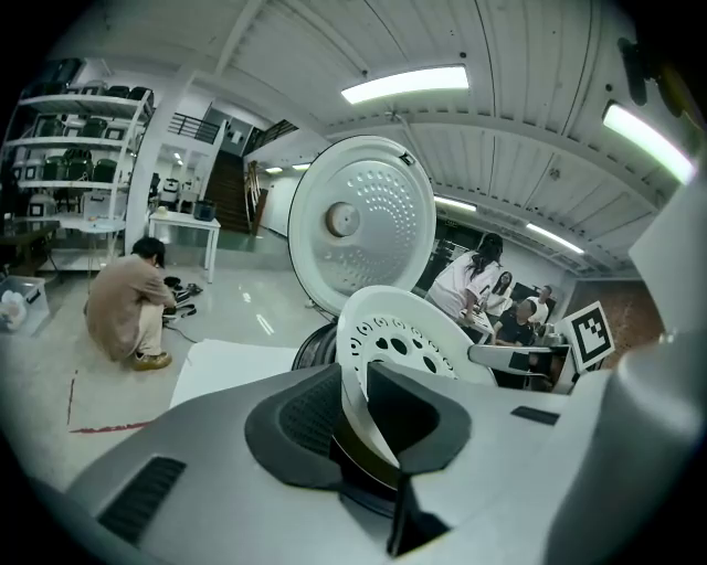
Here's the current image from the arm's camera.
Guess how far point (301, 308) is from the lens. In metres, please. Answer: Approximately 2.130 m.
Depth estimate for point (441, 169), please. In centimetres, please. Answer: Roughly 252.5 cm from the viewpoint.
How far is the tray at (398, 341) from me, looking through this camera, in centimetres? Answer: That's 17.3 cm.
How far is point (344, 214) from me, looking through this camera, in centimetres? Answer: 19.2 cm from the camera.
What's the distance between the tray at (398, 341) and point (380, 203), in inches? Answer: Just about 7.3 in.
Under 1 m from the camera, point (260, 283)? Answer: Nope
